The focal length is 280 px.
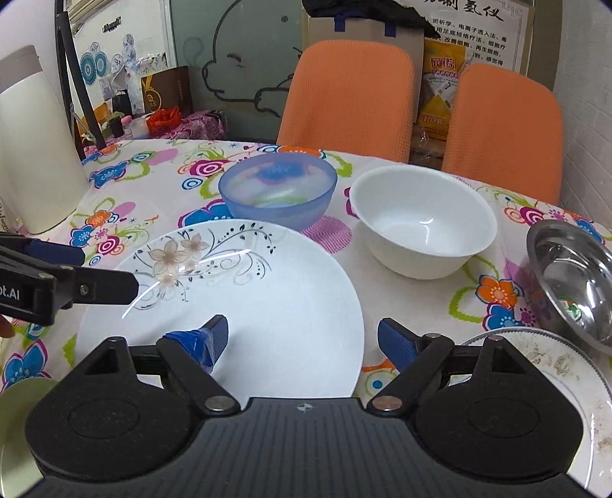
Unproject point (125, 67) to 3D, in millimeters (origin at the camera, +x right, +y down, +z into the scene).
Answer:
(-1258, -1268, 1377)

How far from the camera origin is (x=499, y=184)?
2.063 ft

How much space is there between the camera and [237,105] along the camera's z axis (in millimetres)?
1368

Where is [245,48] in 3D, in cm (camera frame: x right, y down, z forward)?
(-30.2, -99.8, 112.7)

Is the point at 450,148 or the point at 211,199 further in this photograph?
the point at 450,148

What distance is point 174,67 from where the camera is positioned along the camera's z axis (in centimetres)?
129.6

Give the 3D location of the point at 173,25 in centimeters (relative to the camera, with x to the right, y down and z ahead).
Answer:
(-75.4, -127.2, 110.2)

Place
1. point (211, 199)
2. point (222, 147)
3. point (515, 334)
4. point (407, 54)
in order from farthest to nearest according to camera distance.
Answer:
point (407, 54) > point (222, 147) > point (211, 199) > point (515, 334)

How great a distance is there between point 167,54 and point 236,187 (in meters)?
1.665

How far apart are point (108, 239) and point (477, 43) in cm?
127.5

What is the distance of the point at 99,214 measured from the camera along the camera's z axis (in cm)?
28.5

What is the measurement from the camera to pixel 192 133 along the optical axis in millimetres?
1189

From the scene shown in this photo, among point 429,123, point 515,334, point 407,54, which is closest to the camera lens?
point 515,334

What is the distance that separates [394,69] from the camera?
0.586 metres

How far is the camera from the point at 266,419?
0.167 ft

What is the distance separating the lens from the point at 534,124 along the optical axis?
52.4 cm

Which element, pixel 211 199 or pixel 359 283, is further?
pixel 211 199

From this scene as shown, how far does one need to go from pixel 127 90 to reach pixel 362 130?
6.016 feet

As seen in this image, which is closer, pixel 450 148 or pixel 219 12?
pixel 450 148

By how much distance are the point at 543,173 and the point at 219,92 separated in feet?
4.971

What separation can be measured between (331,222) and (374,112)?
0.536m

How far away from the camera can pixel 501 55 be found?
727 millimetres

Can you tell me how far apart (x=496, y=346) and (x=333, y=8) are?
108.7 centimetres
